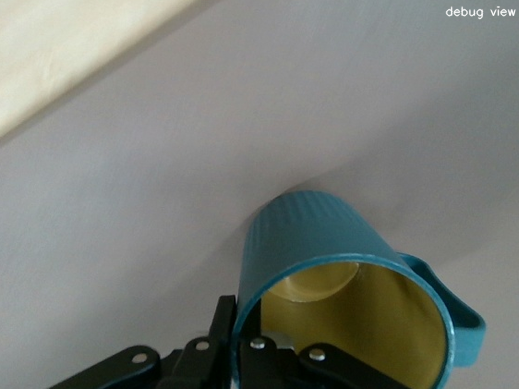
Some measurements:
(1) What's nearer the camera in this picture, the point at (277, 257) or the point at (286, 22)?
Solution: the point at (277, 257)
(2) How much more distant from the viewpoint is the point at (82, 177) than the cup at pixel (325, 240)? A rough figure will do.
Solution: 3 inches
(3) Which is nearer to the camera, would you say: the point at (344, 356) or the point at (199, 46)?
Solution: the point at (344, 356)
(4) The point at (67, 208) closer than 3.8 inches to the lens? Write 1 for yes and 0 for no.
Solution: 0
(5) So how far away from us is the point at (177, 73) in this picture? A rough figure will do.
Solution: 8 inches
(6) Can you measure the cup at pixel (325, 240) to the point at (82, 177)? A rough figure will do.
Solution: 6 inches
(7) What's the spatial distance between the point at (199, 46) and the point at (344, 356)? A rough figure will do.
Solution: 7 inches
